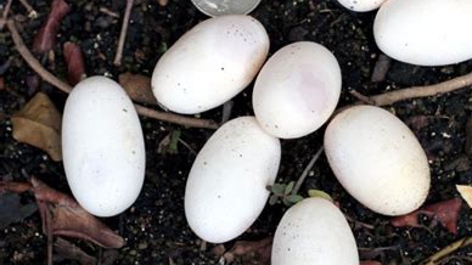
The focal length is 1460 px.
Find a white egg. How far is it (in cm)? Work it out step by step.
Location: (102, 146)
Endpoints: (95, 75), (110, 215)
Size in the image = sqrt((110 - 95)^2 + (215 - 75)^2) = 141 px
True size: about 4.2 cm
Distance from the camera = focal length * true size / size in the image = 1460 * 4.2 / 141 = 43.5 cm
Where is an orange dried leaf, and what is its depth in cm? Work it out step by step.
Location: (39, 125)
Endpoints: (28, 102), (56, 161)
Size in the image = sqrt((56 - 28)^2 + (161 - 102)^2) = 65 px
True size: about 2.0 cm
Distance from the camera = focal length * true size / size in the image = 1460 * 2.0 / 65 = 44.9 cm
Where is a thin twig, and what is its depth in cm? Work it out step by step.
Location: (67, 88)
Endpoints: (6, 24), (213, 129)
Size in the image = sqrt((213 - 6)^2 + (129 - 24)^2) = 232 px
True size: about 7.2 cm
Distance from the camera = focal length * true size / size in the image = 1460 * 7.2 / 232 = 45.3 cm
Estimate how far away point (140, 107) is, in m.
0.449
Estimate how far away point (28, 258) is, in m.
0.451
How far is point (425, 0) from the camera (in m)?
0.433
